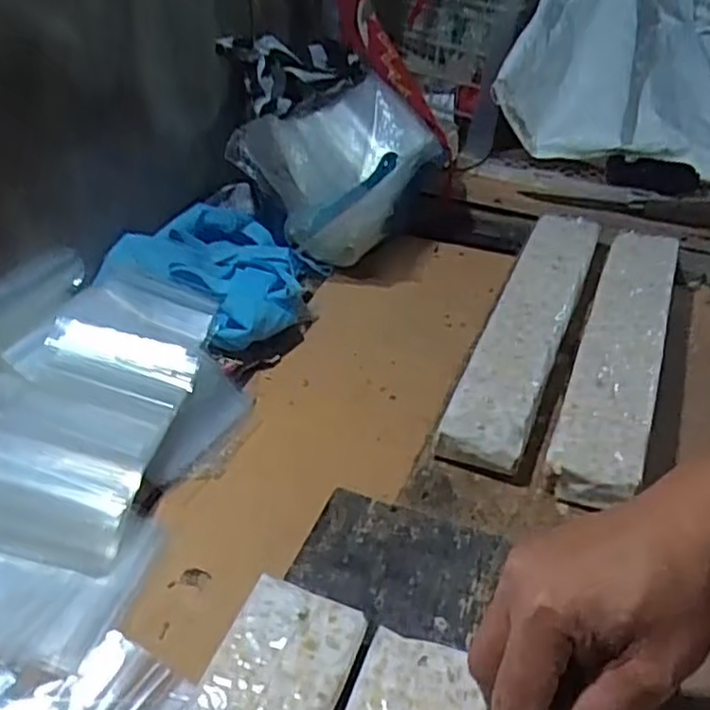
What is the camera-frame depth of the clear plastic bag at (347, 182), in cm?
81.5
